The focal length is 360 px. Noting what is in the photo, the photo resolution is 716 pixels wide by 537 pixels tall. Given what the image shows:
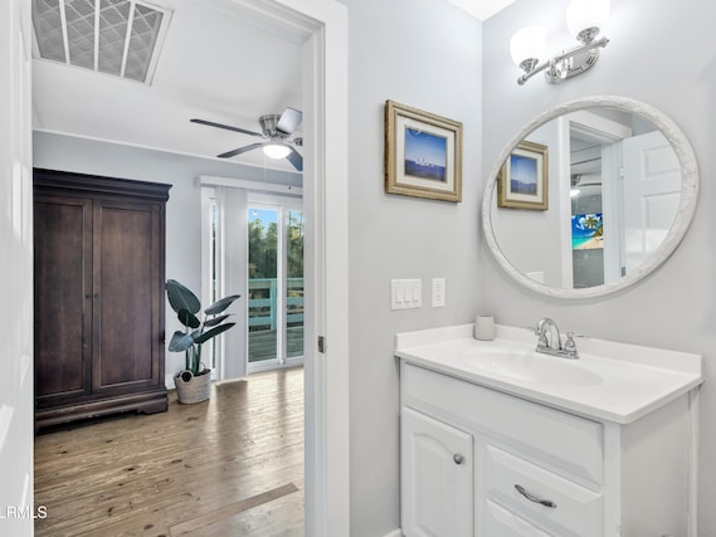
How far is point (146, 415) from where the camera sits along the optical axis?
9.88 feet

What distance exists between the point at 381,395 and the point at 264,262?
329cm

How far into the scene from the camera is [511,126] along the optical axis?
1.70 metres

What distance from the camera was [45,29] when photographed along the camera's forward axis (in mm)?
1754

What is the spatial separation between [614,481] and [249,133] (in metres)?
2.83

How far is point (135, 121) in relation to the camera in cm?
295

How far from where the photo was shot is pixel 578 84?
4.85 ft

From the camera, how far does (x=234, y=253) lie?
410 cm

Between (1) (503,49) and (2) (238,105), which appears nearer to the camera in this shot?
(1) (503,49)

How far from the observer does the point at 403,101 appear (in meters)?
1.52

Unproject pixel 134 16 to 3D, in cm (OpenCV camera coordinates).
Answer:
(-108, -122, 170)

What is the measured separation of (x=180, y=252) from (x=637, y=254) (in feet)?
12.4

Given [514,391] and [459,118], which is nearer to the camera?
[514,391]

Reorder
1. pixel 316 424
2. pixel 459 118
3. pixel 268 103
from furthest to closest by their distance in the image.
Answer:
pixel 268 103, pixel 459 118, pixel 316 424

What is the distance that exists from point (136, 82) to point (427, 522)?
2.94 m

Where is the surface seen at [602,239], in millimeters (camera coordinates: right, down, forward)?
(947, -113, 1409)

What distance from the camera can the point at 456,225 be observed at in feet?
5.62

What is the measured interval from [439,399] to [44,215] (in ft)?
9.99

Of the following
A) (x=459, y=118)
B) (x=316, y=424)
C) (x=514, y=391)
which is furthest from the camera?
(x=459, y=118)

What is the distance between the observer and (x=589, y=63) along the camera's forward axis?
143cm

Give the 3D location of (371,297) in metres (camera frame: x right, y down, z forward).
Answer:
(0.05, 0.12, 1.43)

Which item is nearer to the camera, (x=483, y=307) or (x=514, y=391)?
(x=514, y=391)

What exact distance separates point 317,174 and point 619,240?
116 cm
